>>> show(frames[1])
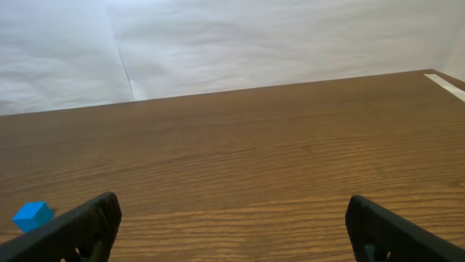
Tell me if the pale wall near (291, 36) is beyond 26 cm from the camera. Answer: Yes
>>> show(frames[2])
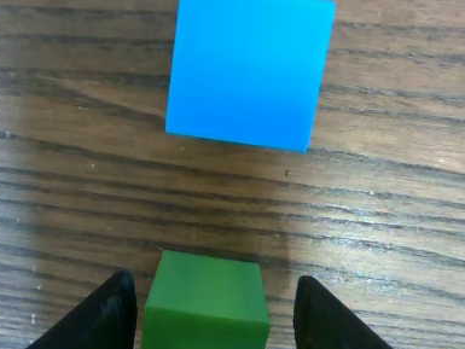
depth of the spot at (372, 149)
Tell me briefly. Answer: 10.1 cm, roughly.
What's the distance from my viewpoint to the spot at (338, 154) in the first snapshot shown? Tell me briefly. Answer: 38.1 cm, roughly.
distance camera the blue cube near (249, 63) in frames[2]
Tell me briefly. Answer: Close to 7.0 cm.
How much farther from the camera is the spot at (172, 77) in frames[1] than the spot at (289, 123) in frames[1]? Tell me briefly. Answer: My estimate is 13.3 cm.
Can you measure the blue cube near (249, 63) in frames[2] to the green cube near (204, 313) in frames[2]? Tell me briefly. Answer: Straight line: 4.9 cm.
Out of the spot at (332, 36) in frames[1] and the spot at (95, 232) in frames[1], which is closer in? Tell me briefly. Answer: The spot at (95, 232) in frames[1], it seems.
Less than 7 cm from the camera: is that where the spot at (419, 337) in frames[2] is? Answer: No
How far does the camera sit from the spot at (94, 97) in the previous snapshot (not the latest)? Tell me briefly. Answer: 62.6 cm, roughly.
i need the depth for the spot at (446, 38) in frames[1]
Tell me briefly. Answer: Roughly 59.1 cm from the viewpoint.
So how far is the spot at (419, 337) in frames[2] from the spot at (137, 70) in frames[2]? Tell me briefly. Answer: Close to 10.5 cm.
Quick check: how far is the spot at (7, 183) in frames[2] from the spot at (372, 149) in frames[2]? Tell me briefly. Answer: Looks like 9.3 cm.
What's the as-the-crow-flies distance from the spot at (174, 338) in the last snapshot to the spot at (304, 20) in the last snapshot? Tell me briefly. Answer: approx 6.0 cm
